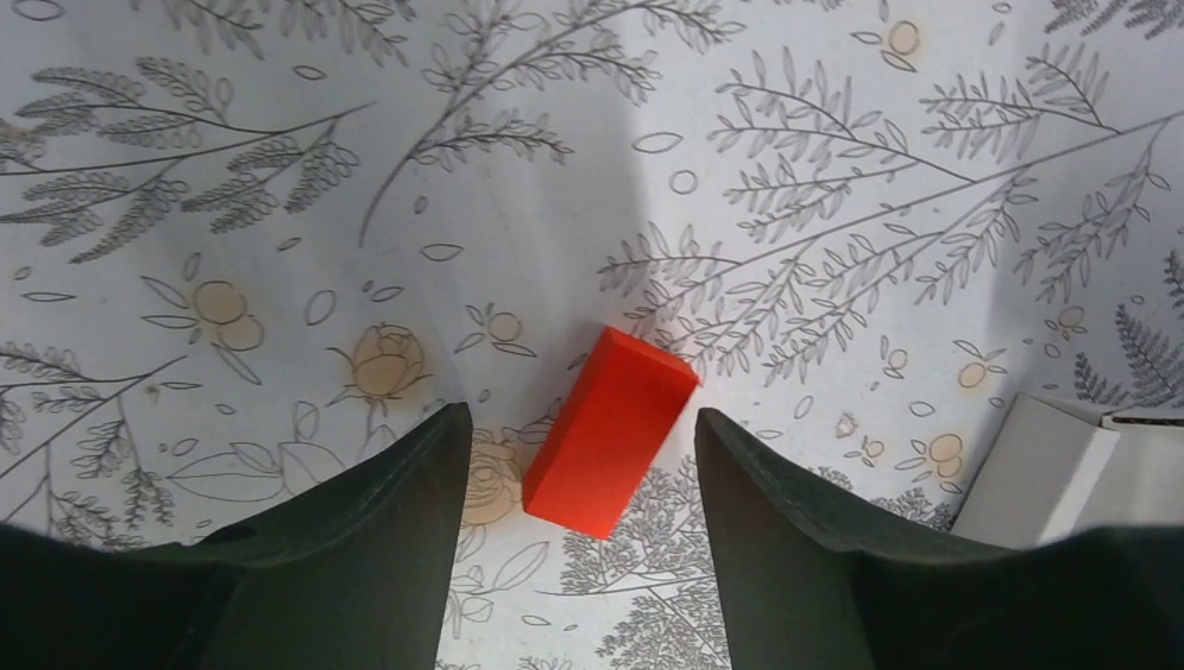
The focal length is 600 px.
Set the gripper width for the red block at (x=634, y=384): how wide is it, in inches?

1.1 inches

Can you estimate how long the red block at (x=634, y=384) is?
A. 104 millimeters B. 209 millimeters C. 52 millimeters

C

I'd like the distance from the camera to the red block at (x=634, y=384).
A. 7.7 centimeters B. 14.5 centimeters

B

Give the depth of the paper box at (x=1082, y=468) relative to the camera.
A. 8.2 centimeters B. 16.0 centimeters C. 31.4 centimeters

B

